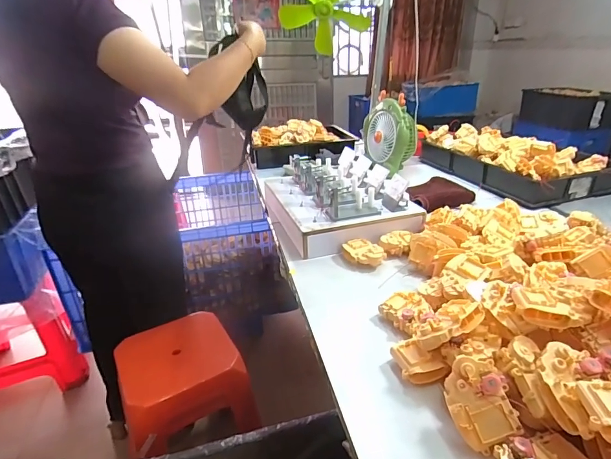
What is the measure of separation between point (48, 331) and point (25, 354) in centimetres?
49.4

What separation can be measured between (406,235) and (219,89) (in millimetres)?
521

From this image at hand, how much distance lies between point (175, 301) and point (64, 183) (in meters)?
0.444

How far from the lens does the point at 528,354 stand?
45.3cm

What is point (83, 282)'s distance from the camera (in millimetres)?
1125

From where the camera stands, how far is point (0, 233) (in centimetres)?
115.2

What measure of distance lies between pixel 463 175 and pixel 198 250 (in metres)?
0.963

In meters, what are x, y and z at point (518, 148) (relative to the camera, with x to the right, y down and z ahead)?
(0.673, -0.257, 1.162)

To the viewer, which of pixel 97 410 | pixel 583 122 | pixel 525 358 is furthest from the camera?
pixel 583 122

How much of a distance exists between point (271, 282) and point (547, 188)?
95.3cm

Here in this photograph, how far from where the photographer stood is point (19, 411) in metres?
1.416

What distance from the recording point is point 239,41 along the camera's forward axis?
2.709ft

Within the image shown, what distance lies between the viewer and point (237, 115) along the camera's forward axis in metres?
0.971

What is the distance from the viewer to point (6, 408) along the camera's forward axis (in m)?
1.401

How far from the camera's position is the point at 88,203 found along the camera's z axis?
3.325 ft

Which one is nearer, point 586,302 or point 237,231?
point 586,302

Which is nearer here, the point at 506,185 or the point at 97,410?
the point at 506,185

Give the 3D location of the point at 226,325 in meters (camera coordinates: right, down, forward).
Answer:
(-0.296, 0.360, 1.453)

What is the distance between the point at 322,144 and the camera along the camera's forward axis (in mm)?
1460

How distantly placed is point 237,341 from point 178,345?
471mm

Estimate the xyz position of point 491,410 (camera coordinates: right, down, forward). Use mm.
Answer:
(217, 210, 430)

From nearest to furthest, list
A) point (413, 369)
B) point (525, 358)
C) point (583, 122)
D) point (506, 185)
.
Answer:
point (525, 358) → point (413, 369) → point (506, 185) → point (583, 122)
